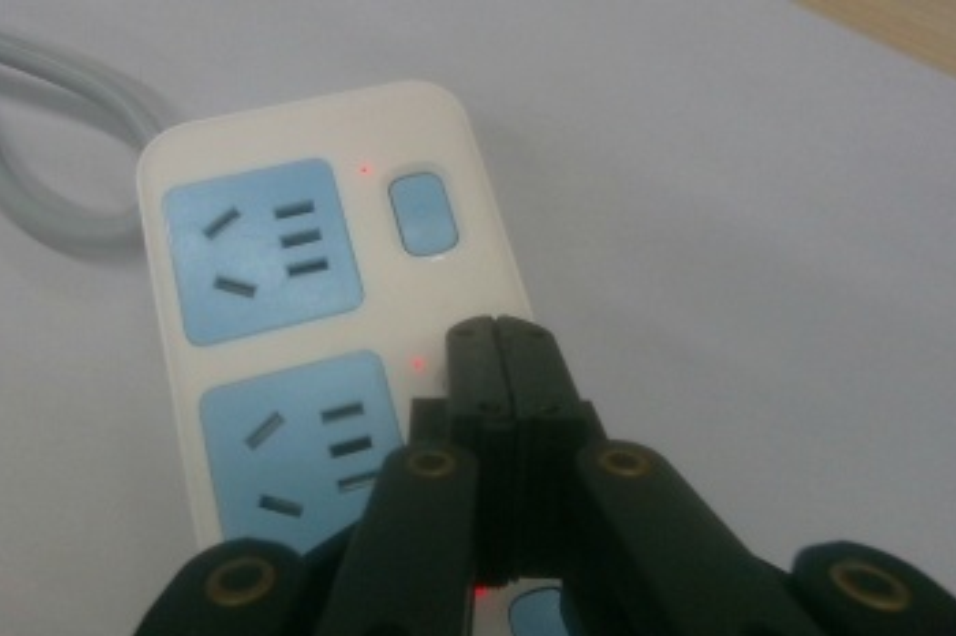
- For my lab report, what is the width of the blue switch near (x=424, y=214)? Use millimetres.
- 11 millimetres
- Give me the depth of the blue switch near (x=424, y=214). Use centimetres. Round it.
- 12 centimetres
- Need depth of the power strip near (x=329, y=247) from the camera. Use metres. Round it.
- 0.12 metres
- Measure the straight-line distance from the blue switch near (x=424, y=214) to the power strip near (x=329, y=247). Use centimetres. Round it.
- 2 centimetres
